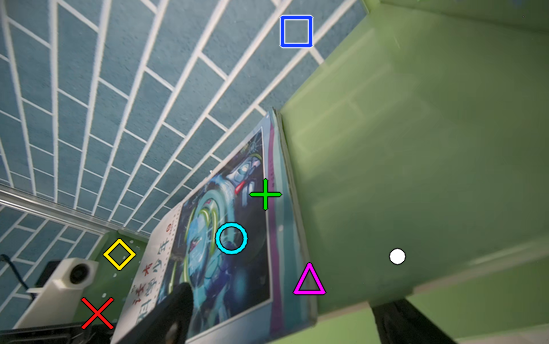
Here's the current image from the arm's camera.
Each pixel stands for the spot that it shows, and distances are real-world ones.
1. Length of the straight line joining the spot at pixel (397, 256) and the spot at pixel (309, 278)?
Just about 3.9 centimeters.
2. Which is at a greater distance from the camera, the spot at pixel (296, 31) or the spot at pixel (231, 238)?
It would be the spot at pixel (296, 31).
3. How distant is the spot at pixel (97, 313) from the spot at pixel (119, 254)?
Close to 8.4 centimeters.
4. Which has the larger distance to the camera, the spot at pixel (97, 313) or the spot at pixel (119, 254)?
The spot at pixel (119, 254), I'd say.
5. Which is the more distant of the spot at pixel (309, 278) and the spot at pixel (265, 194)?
The spot at pixel (265, 194) is deeper.
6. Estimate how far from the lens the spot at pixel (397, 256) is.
Roughly 7.0 centimeters.
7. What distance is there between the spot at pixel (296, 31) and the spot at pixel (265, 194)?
15.8 centimeters
